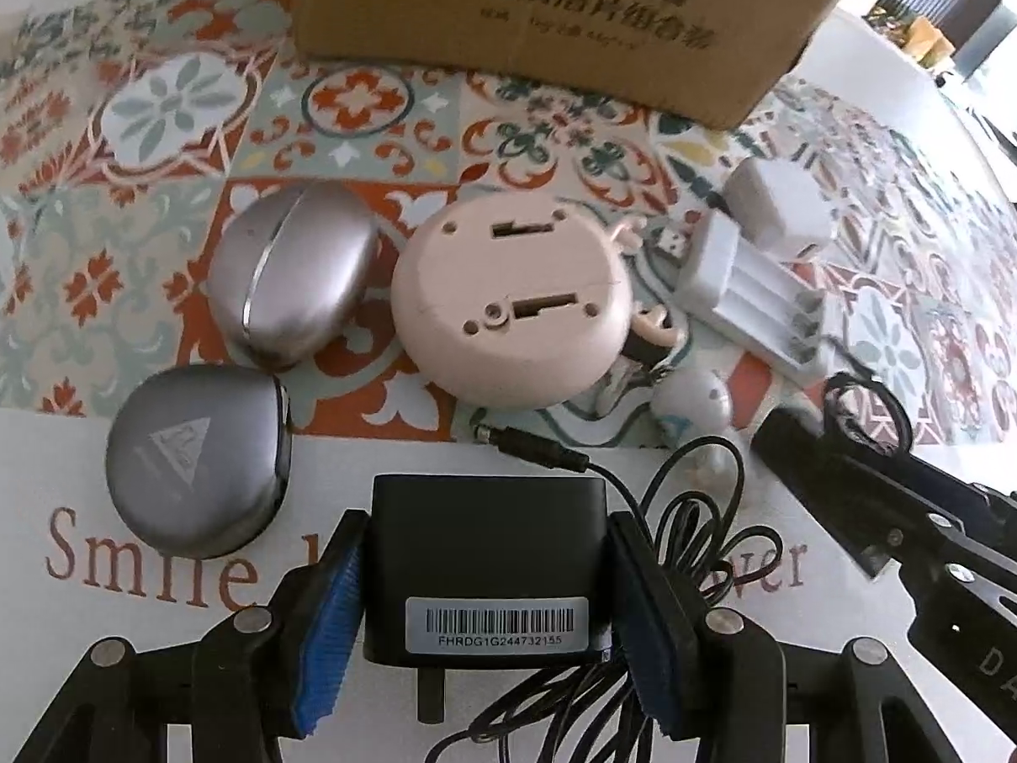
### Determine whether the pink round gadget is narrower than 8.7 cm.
Yes

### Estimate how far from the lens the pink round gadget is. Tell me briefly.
13.8 cm, roughly.

